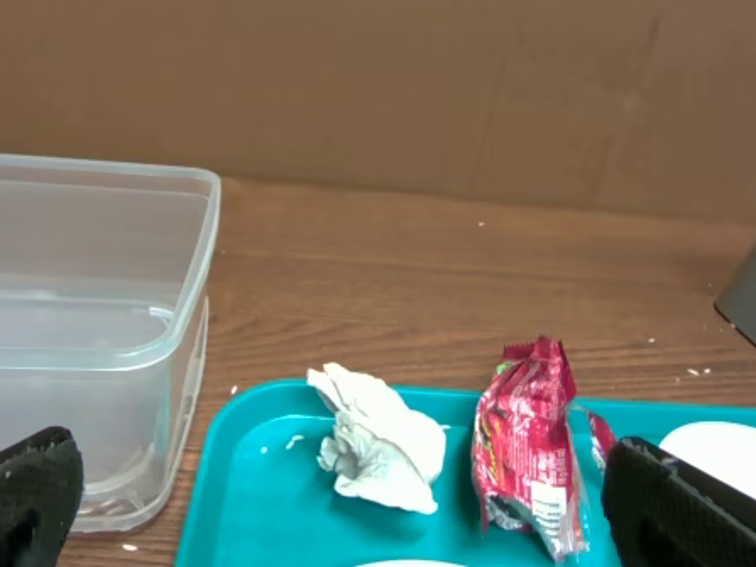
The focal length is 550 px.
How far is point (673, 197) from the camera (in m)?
0.645
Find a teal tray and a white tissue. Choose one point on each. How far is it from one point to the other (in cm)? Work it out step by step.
Teal tray: at (269, 517), depth ≈ 26.1 cm
White tissue: at (383, 451), depth ≈ 25.9 cm
Difference across the image ≈ 6.3 cm
Depth difference = 26.1 - 25.9 = 0.2 cm
Total distance = √(difference across the image² + depth difference²) = √(6.3² + 0.2²) = 6.3 cm
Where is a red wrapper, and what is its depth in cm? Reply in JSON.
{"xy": [525, 471], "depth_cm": 28.3}
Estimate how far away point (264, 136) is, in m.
0.593
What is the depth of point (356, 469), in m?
0.262
